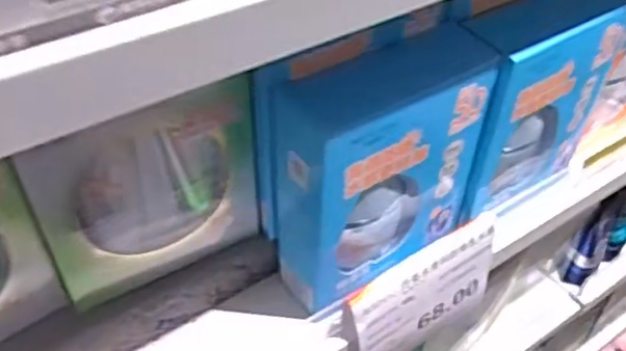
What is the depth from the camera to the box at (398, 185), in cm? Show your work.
Edges: (460, 28), (309, 311)
Real size across the view ~ 22.8 cm
Apparent size = sqrt((460 - 309)**2 + (311 - 28)**2) = 321 px
Focal length ~ 680 px
Depth = focal length * real size / apparent size = 680 * 22.8 / 321 = 48.3 cm
